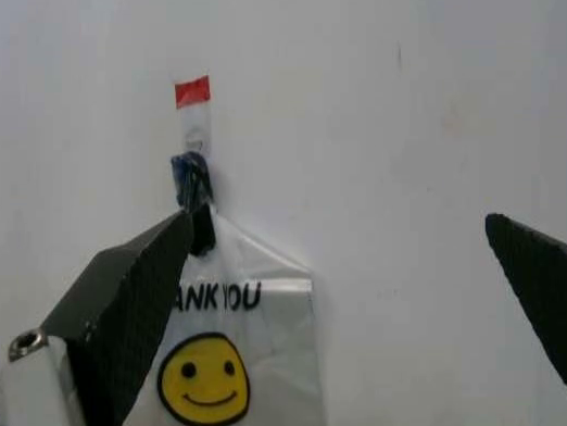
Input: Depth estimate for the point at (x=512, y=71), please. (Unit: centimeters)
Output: about 37.2cm
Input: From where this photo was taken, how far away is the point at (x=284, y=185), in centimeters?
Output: about 44.1cm
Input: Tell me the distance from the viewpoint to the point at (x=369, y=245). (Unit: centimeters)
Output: about 41.3cm
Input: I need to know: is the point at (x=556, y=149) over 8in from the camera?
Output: yes
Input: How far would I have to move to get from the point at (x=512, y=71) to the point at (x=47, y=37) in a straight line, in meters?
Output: about 0.631m
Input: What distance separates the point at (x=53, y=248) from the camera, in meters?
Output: about 0.536m
